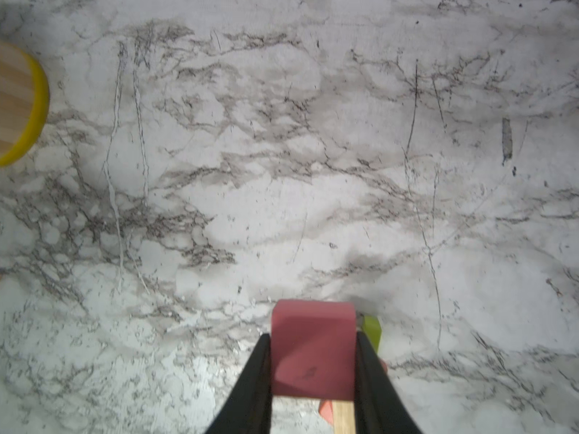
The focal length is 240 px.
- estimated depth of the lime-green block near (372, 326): 23.0cm.
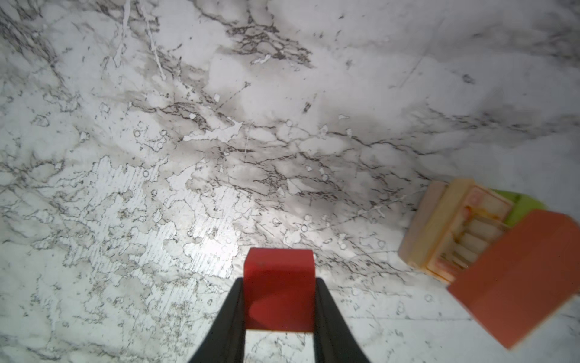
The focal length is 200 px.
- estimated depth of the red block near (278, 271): 8.6cm.
